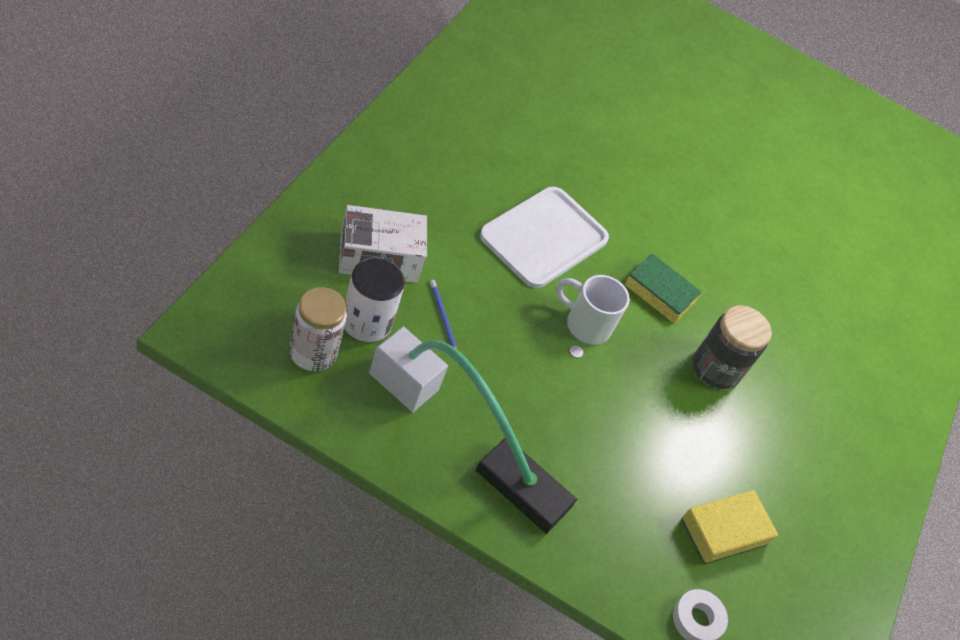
The tray seen at <544, 236> sits 1.80 m from the camera.
Of the two, the jar seen at <731, 347> and the spot at <487, 579>, the one nearest the camera is the jar seen at <731, 347>.
The estimated depth of the box seen at <383, 239> from the camera is 1.64 m.
Measured in 3D, the distance from the jar seen at <731, 347> to the tray seen at <544, 236> is 0.36 m.
The distance between the lens and the spot at <215, 23> is 2.90 m.
